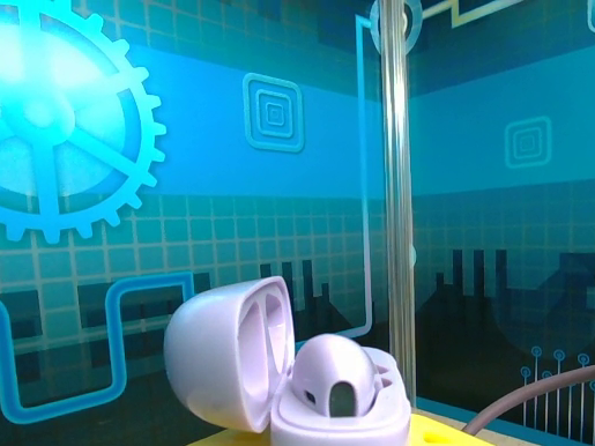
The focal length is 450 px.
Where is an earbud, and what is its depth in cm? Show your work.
Pixel: (333, 378)
Endpoints: (292, 370), (374, 381)
Size in pixels = √((374 - 292)² + (381 - 370)²) = 83 px
True size ≈ 1.3 cm
Distance from the camera = focal length × true size / size in pixels = 450 × 1.3 / 83 = 7.0 cm
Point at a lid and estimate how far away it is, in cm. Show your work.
Pixel: (228, 335)
Endpoints: (220, 288), (242, 430)
Size in pixels = √((242 - 220)² + (430 - 288)²) = 144 px
True size ≈ 2.3 cm
Distance from the camera = focal length × true size / size in pixels = 450 × 2.3 / 144 = 7.2 cm
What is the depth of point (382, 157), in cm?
89.7
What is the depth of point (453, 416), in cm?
84.4
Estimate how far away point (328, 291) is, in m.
0.815
